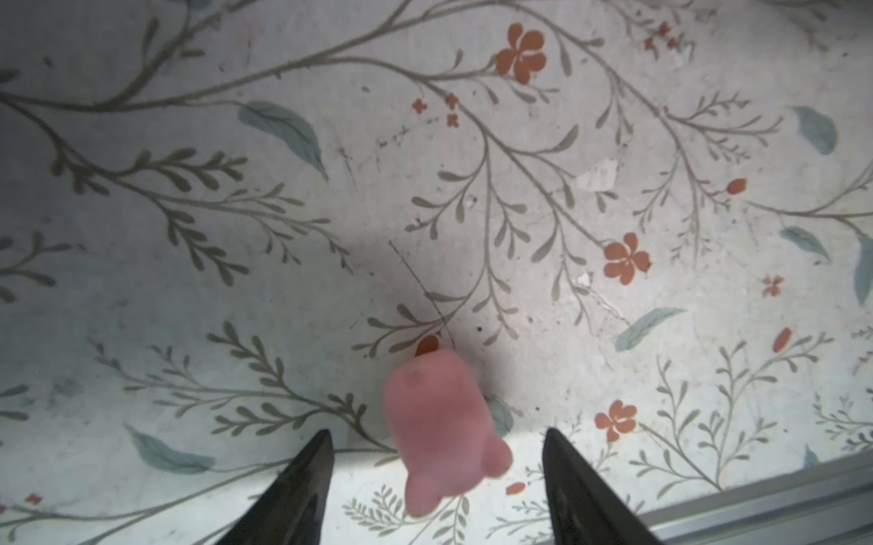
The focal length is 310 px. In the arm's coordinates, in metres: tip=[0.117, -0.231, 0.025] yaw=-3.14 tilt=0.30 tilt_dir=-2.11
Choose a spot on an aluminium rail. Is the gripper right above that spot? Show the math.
Aluminium rail: at (756, 500)
Spot straight below the gripper: (434, 449)
Error right in the picture ≈ 0.164 m
Error up in the picture ≈ -0.066 m
Picture right, in the arm's axes = (cos(yaw), sin(yaw)) = (cos(-3.14), sin(-3.14)) = (-1.000, -0.002)
Picture up, in the arm's axes = (-sin(yaw), cos(yaw)) = (0.002, -1.000)
Move = error right × picture right + error up × picture up = 0.164 × (-1.000, -0.002) + (-0.066) × (0.002, -1.000) = (-0.164, 0.066) m
New position = tip + move = (0.117, -0.231) + (-0.164, 0.066) = (-0.047, -0.165) m
Length of the move = √((-0.164)² + 0.066²) = 0.177 m
Lined up (within 0.02 m)? 0.177 ≥ 0.02, so no
